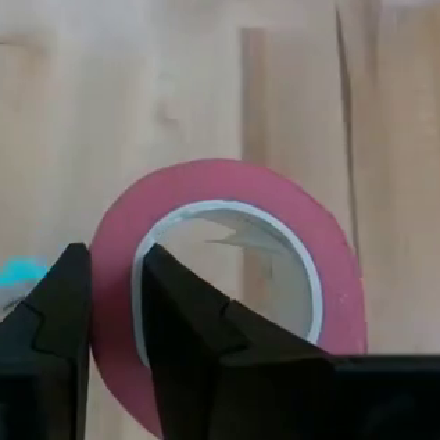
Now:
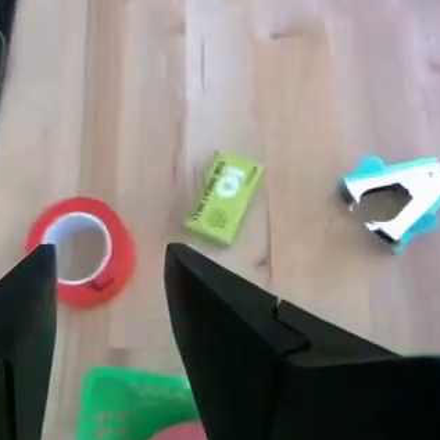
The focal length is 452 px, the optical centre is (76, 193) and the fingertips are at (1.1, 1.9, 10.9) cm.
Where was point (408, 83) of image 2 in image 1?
[129, 139]
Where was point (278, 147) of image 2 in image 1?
out of view
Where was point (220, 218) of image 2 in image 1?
out of view
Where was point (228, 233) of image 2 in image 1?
out of view
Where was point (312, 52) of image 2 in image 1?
[32, 69]
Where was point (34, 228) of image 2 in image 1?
out of view
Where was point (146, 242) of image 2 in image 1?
out of view
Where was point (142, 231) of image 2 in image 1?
out of view
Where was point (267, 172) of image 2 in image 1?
out of view
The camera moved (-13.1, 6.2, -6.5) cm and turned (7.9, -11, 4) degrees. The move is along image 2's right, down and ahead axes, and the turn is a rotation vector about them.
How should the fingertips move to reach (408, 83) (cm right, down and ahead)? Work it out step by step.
In image 1: (129, 139)
Lens distortion: small
Corrected for the turn = (129, 139) rotated by (-7.9, 11, -4) degrees = (218, 194)
Parallax in x = 218 − 408 = -190 px
Pixels from centre = 218 − 76 = 142 px
Depth = (focal length × move right − pixels from centre × move ahead) / parallax = (452 × (-13.1) − 142 × (-6.5)) / (-190) = (-5921.2 − (-923)) / (-190) = -4998.2 / (-190) = 26.3 cm
Right of the camera ≈ 19.6 cm
Down from the camera ≈ -6.5 cm
Offset = (right, down, depth) − fingertips = (19.6, -6.5, 26.3) − (1.1, 1.9, 10.9) = (18.5, -8.4, 15.4) cm
Would the fingertips close on that exact spot? no
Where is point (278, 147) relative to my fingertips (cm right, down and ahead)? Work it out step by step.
In image 1: out of view, so can't triangulate
Estimated depth ≈ 26.1 cm
Right of the camera = (x − centre x) × depth / focal length = (278 − 76) × 26.1 / 452 = 11.7 cm
Down from the camera = (y − centre y) × depth / focal length = (147 − 193) × 26.1 / 452 = -2.7 cm
Offset = (right, down, depth) − fingertips = (11.7, -2.7, 26.1) − (1.1, 1.9, 10.9) = (10.6, -4.6, 15.2) cm
Would the fingertips close on that exact spot? no
